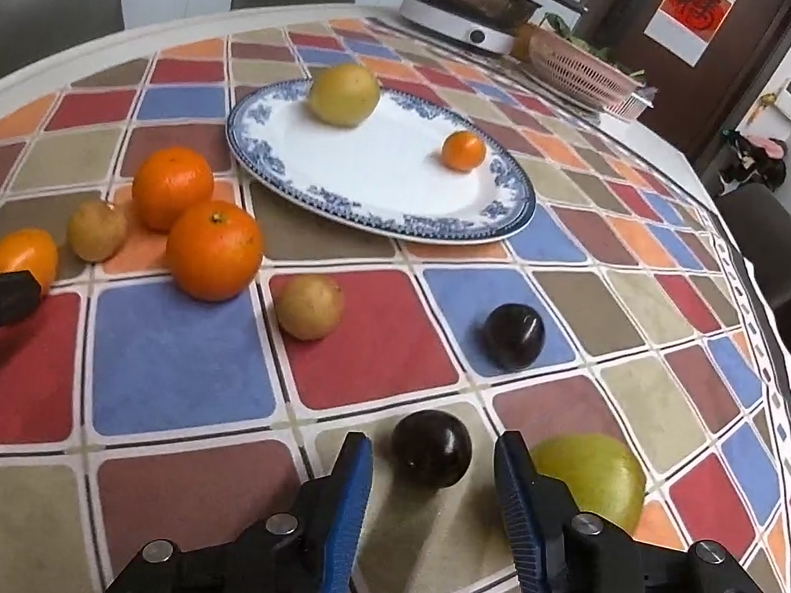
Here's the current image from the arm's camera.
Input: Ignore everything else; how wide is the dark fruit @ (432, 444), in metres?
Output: Around 0.026 metres across.
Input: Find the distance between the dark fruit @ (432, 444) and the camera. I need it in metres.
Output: Approximately 0.133 metres.
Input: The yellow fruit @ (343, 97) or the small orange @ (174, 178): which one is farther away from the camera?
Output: It would be the yellow fruit.
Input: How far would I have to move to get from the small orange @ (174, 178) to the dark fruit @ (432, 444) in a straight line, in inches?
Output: approx 5.9 inches
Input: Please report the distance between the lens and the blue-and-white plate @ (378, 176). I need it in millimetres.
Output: About 254 millimetres.
